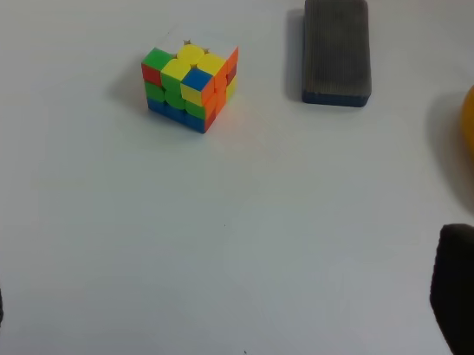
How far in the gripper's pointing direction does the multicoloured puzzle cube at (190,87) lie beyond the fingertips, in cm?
21.8 cm.
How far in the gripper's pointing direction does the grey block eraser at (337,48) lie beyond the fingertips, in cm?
28.5 cm.
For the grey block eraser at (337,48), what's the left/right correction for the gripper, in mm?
Right: 101 mm.
